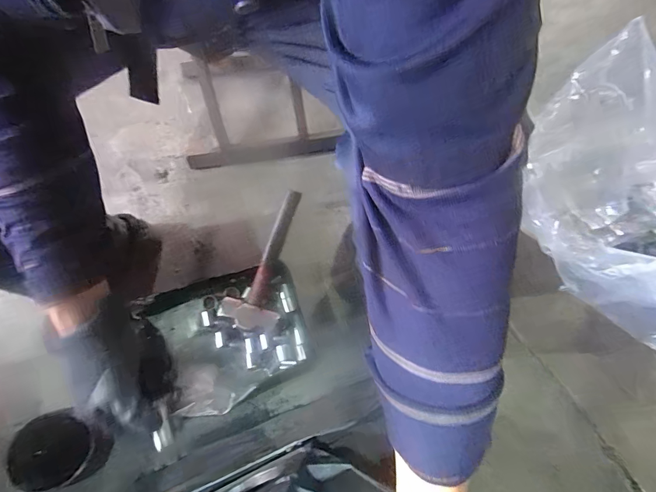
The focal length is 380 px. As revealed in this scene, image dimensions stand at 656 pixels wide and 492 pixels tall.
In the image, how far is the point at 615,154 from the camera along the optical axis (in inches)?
21.29

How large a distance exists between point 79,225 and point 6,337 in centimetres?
50.4

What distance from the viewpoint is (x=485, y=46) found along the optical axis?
0.142 meters

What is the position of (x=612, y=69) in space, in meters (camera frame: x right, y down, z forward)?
(0.443, -0.275, 0.595)

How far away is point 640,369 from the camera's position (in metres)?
0.627

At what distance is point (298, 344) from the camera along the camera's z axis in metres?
0.649

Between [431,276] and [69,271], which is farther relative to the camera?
[69,271]

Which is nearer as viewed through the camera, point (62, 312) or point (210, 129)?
point (62, 312)

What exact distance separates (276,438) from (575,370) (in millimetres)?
505

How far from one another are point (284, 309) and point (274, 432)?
19.9 centimetres

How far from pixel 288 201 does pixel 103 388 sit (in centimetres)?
40.7

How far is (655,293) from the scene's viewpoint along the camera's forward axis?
25.91 inches

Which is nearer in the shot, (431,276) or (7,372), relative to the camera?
(431,276)

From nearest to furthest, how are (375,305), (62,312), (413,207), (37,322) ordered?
(413,207) < (375,305) < (62,312) < (37,322)

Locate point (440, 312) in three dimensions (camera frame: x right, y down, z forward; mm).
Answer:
(61, 36, 206)

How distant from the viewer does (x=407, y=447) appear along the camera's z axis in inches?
9.49

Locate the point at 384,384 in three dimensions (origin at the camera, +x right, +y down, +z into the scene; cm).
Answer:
(3.6, 8.9, 24.6)

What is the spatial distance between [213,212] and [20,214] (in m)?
0.464

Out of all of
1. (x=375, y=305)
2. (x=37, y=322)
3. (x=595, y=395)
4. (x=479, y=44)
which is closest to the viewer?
(x=479, y=44)

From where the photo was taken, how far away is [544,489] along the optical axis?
594mm

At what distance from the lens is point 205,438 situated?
629mm

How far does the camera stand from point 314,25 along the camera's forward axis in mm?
311

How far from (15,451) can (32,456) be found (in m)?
0.025
